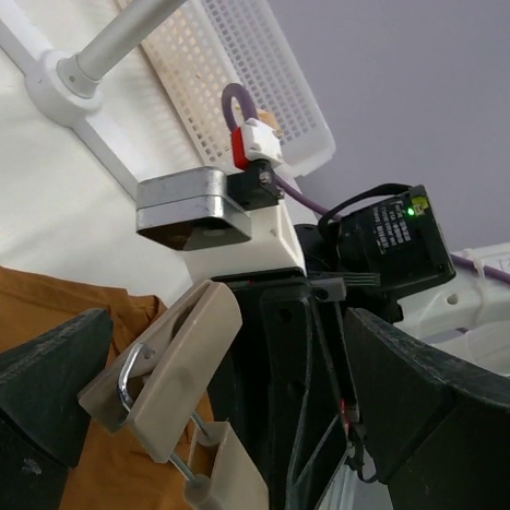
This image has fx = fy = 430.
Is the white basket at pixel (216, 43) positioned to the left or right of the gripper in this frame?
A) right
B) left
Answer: B
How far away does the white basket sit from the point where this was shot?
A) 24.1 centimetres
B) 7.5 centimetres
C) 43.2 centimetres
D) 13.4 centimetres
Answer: C
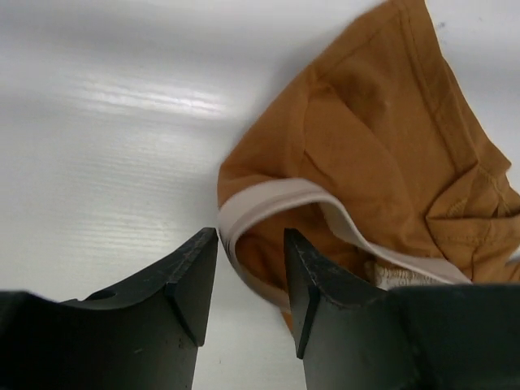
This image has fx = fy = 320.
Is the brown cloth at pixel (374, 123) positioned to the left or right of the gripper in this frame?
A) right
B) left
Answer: A
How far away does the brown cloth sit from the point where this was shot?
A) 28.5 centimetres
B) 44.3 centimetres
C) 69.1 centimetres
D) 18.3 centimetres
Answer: D
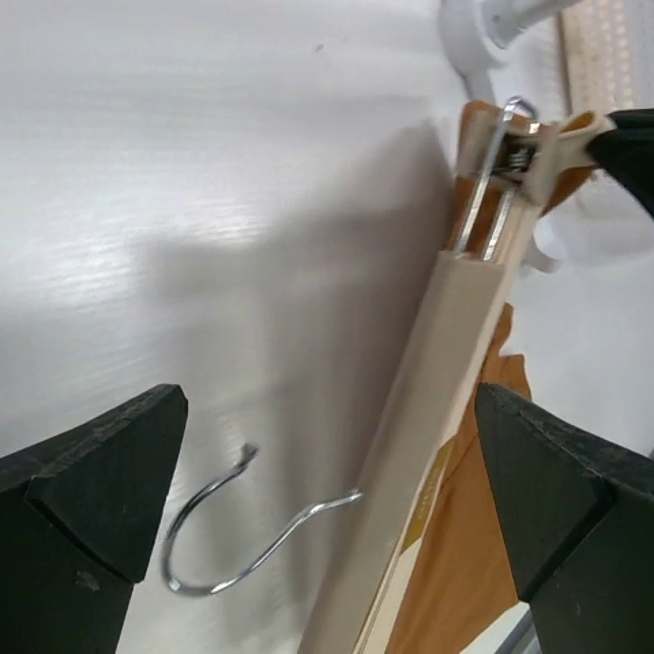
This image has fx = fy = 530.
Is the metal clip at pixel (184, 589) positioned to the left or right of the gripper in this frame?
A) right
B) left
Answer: B
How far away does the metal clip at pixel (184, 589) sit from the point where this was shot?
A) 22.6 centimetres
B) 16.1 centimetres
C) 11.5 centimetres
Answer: A
